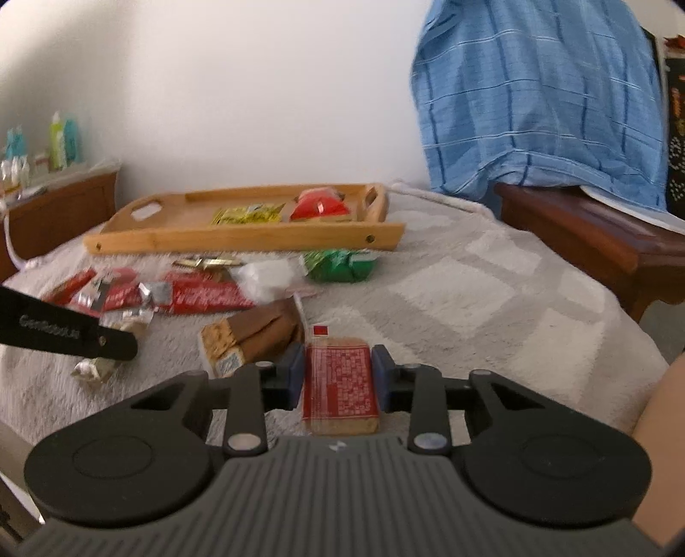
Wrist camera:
| the flat red-labelled snack pack at pixel [338, 384] camera range (cm) | 12.0 |
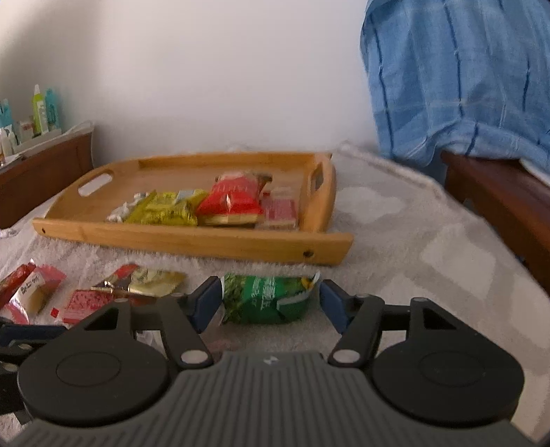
| the crinkly green packet at pixel [266, 299] camera range (cm) | 14.6 |
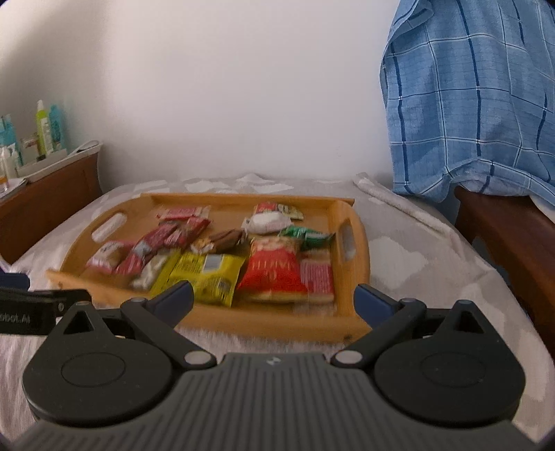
| the yellow bag at pixel [208, 276] camera range (cm) | 23.3 |
